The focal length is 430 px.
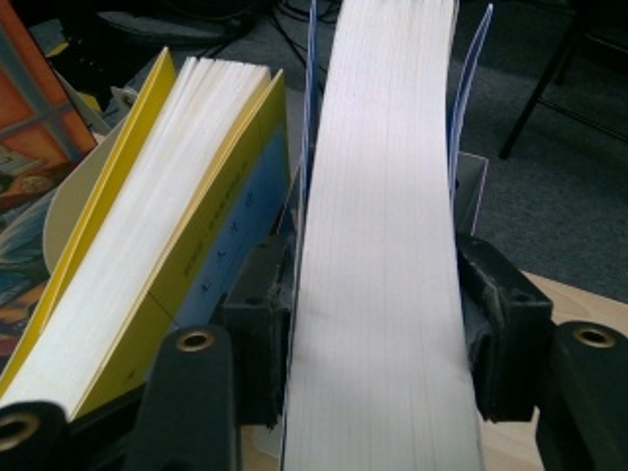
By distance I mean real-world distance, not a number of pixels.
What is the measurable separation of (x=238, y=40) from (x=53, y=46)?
0.687 metres

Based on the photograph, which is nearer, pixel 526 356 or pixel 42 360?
pixel 526 356

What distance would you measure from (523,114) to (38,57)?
122.1cm

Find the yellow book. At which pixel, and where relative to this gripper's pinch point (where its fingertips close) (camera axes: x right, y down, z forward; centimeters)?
[142,265], offset (-5.6, -0.1, -0.5)

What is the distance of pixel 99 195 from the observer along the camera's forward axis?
119mm

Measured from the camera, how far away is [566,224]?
3.706 ft

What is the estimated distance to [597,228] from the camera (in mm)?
1121

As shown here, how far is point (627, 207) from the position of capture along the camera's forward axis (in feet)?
3.796

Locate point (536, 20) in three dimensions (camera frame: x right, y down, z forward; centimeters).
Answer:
(86.7, -83.7, 161.5)

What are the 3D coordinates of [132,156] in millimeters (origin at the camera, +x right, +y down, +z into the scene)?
(-55, -24, 130)

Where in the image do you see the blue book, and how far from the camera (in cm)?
[377,256], 8.4 cm

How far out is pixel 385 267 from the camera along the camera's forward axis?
0.270 ft

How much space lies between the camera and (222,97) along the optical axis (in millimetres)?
141

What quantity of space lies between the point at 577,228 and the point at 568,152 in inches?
11.06

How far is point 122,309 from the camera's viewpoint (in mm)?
101

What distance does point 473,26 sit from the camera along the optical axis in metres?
1.594

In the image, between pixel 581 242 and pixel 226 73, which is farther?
pixel 581 242

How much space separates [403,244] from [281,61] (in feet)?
5.073

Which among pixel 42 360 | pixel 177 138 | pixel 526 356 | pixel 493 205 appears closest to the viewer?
pixel 526 356
